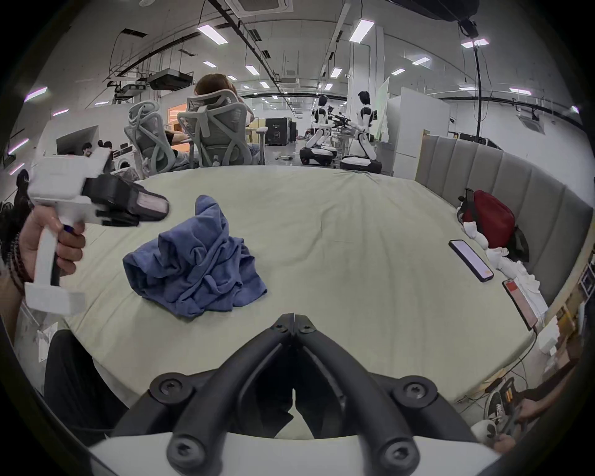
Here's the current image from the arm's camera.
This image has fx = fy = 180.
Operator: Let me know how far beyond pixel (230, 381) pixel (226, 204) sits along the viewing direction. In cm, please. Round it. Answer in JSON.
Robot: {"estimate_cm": 46}
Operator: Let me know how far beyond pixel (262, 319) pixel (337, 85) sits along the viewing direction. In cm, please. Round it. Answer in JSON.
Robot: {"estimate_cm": 526}
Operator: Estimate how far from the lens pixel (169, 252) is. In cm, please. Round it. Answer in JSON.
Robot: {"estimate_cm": 20}
